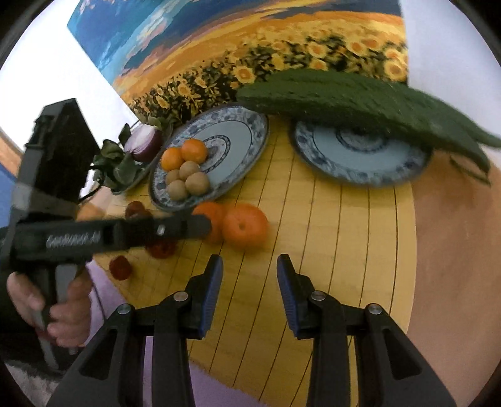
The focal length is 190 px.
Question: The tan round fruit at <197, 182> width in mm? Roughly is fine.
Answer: roughly 23 mm

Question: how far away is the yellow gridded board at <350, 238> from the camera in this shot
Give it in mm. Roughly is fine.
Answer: roughly 123 mm

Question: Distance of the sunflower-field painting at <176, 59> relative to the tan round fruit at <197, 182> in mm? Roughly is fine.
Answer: roughly 207 mm

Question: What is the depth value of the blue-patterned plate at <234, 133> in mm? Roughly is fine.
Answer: roughly 227 mm

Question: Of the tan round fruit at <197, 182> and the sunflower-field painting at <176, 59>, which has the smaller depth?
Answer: the tan round fruit

